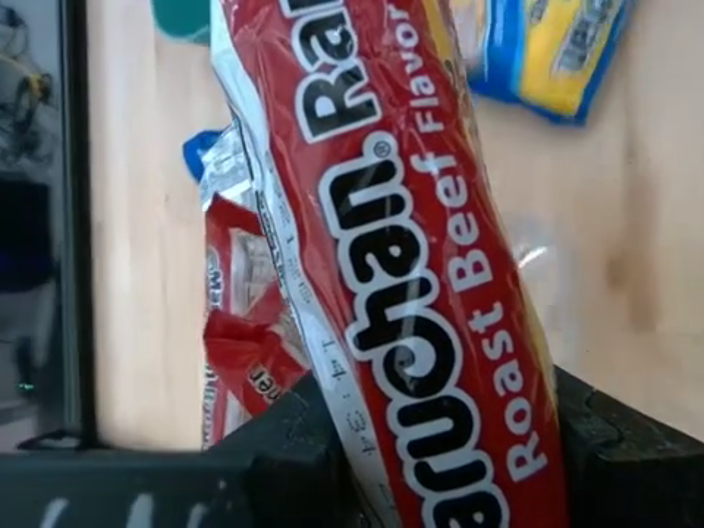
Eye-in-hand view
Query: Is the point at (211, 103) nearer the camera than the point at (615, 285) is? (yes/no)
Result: no
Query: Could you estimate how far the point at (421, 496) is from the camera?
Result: Estimated at 6.1 centimetres.
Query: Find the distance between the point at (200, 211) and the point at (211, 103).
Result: approx 9.1 centimetres
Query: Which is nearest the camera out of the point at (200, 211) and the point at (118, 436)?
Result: The point at (200, 211), it seems.
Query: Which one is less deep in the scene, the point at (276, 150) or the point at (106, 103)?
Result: Looks like the point at (276, 150).
